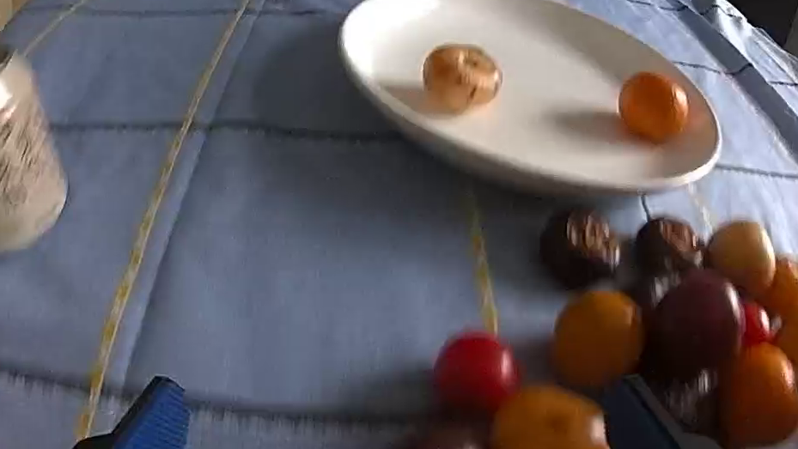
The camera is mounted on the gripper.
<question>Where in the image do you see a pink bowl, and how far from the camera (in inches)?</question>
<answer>I don't see the pink bowl anywhere in the frame.</answer>
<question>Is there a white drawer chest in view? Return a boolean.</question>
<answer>false</answer>
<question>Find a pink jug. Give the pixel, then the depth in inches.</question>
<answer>No pink jug in view, so I can't say.</answer>
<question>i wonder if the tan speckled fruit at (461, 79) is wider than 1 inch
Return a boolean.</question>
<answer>true</answer>
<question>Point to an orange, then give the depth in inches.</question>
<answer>(654, 105), 12 inches</answer>
